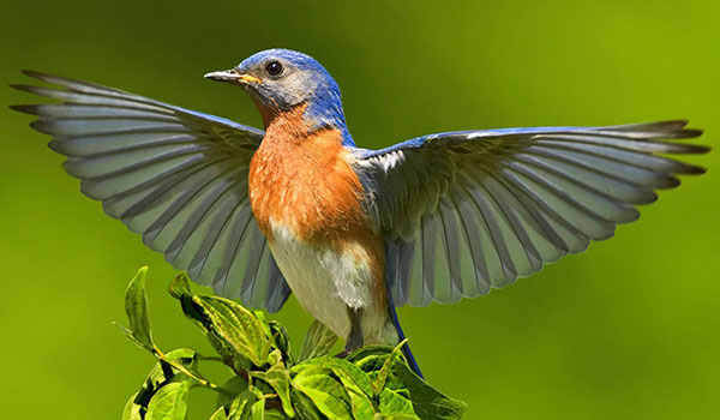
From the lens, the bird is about 49.9 centimetres away.
